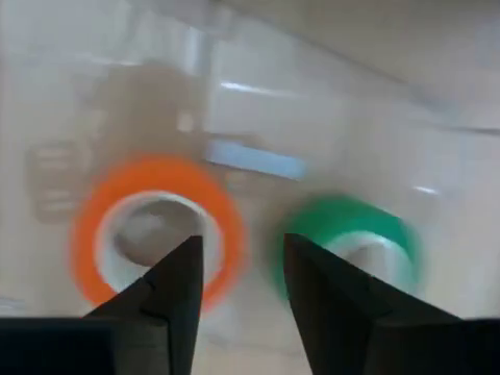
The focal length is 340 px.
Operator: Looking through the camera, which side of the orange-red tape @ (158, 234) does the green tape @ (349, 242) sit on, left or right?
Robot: right
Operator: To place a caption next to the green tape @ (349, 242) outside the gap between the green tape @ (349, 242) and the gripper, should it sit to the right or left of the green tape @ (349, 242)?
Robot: right
